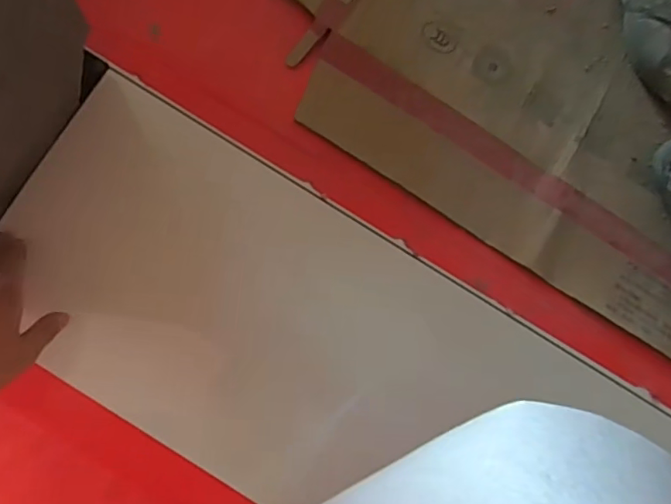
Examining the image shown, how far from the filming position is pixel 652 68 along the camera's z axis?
62.4 cm

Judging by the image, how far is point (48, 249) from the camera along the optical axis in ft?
1.720

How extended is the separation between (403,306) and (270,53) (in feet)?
0.995

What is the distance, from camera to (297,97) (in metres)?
0.580

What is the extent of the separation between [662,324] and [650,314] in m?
0.015

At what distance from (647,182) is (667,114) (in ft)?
0.254

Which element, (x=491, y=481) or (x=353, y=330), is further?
(x=353, y=330)

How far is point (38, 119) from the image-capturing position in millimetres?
483

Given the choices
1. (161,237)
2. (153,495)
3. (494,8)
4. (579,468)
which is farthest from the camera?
(494,8)

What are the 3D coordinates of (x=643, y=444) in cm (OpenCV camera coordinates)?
(20.3, 12.8, 38.1)

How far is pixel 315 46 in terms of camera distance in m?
0.586

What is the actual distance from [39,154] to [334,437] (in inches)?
16.63

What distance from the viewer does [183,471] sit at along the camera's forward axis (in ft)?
1.685

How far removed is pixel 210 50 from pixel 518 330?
1.414 ft

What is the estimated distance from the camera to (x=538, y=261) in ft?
1.969

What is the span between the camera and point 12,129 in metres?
0.455

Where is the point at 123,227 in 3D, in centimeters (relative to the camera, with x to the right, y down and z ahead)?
(-22.2, -2.6, 55.7)

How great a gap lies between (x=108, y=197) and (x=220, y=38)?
0.207 m

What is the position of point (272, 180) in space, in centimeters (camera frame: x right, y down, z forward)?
(-6.8, -7.5, 57.5)

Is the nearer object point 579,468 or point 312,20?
point 579,468

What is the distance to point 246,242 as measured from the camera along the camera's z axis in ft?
1.911

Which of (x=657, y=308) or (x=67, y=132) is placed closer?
(x=67, y=132)

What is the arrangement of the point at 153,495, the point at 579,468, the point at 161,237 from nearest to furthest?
the point at 579,468 → the point at 153,495 → the point at 161,237
